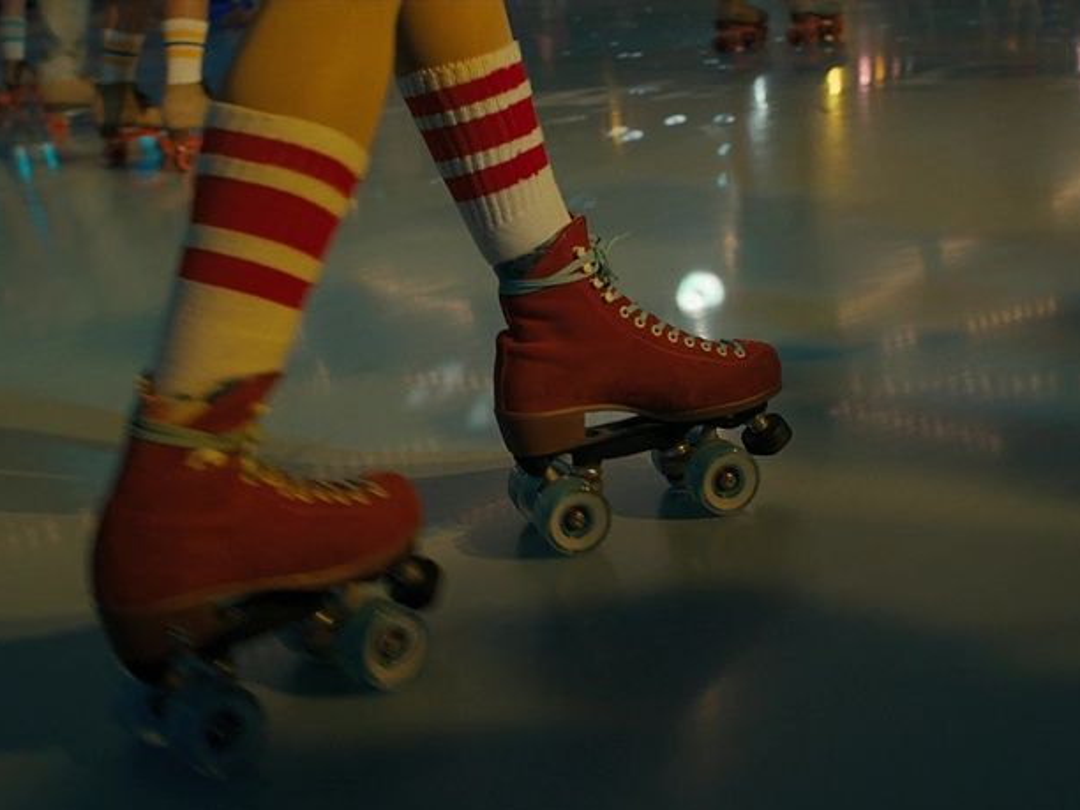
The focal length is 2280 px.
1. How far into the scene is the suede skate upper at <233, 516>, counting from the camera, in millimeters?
1704 mm
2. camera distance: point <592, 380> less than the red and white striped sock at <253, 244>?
No
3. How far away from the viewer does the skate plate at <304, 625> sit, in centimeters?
180.0 cm
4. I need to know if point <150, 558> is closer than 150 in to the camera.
Yes
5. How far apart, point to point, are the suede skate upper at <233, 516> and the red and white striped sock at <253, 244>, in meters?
0.203 m
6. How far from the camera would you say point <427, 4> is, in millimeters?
1864 mm
